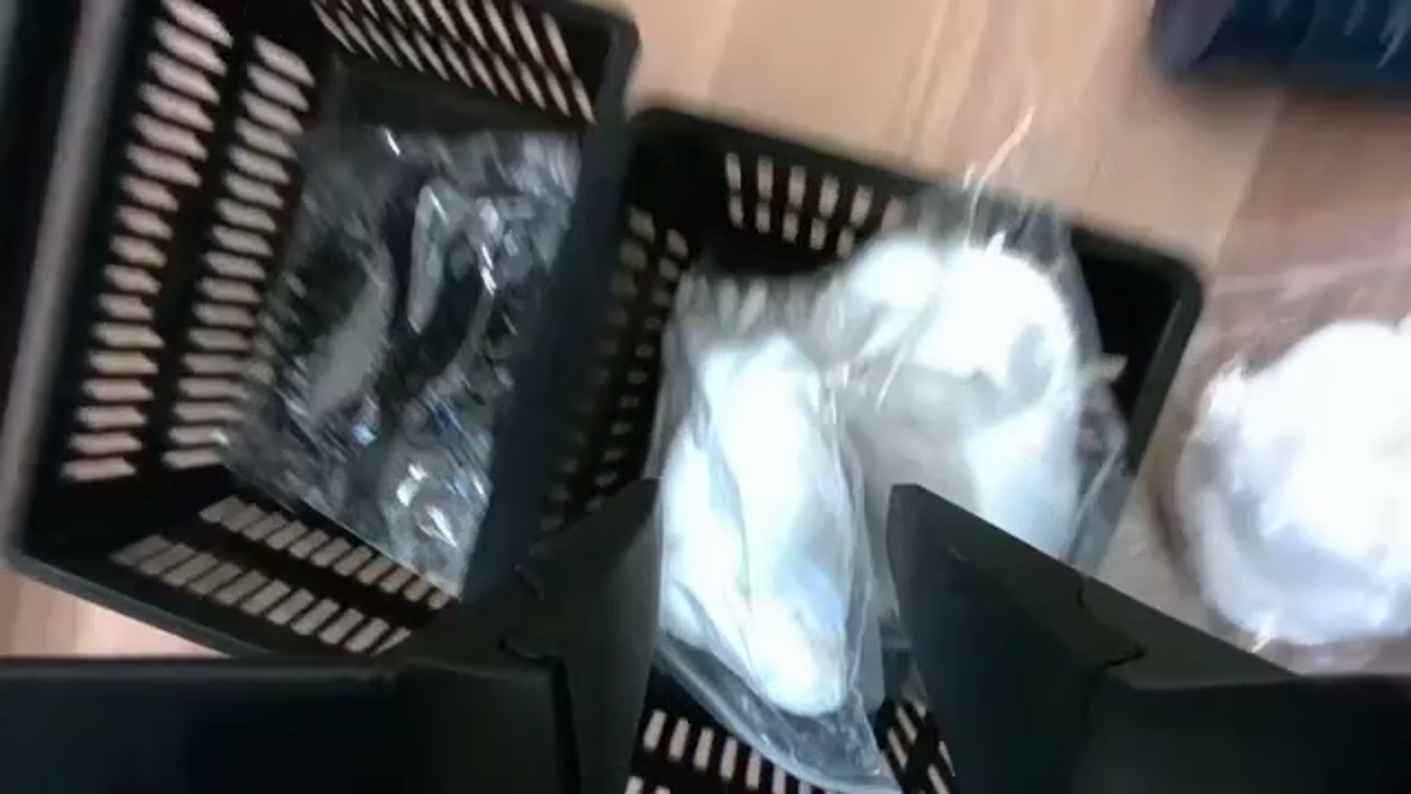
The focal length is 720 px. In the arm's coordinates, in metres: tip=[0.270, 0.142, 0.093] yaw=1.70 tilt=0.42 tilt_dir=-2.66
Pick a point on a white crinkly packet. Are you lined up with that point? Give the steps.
White crinkly packet: at (763, 517)
Going straight down, the gripper lands at: (782, 517)
Offset right in the image ≈ -0.004 m
Offset up in the image ≈ 0.001 m
Image right, in the arm's axes = (cos(yaw), sin(yaw)) = (cos(1.70), sin(1.70)) = (-0.129, 0.992)
Image up, in the arm's axes = (-sin(yaw), cos(yaw)) = (-0.992, -0.129)
Move = offset right * image right + offset up * image up = -0.004 * (-0.129, 0.992) + 0.001 * (-0.992, -0.129) = (0.000, -0.004) m
Goal = tip + move = (0.270, 0.142) + (0.000, -0.004) = (0.270, 0.138) m
Distance to move = sqrt(0.000^2 + (-0.004)^2) = 0.004 m
Lined up (within 0.02 m)? 0.004 < 0.02, so yes
